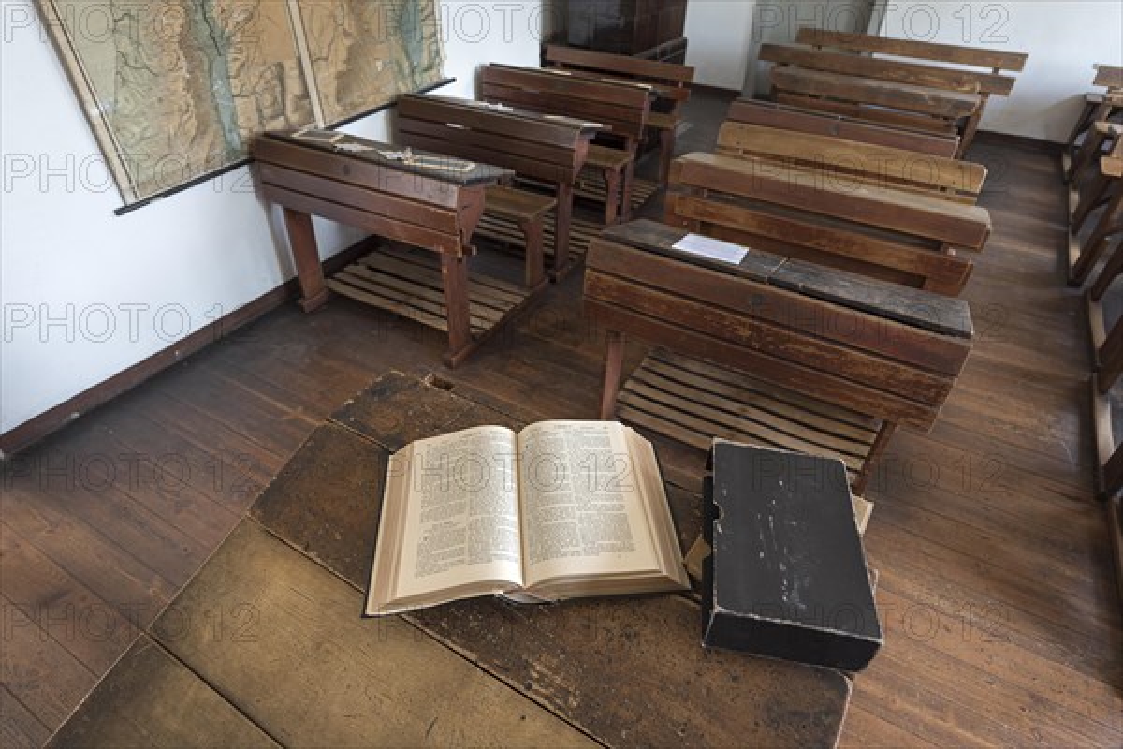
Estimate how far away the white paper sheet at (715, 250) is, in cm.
184.8
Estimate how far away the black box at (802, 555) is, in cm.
83.2
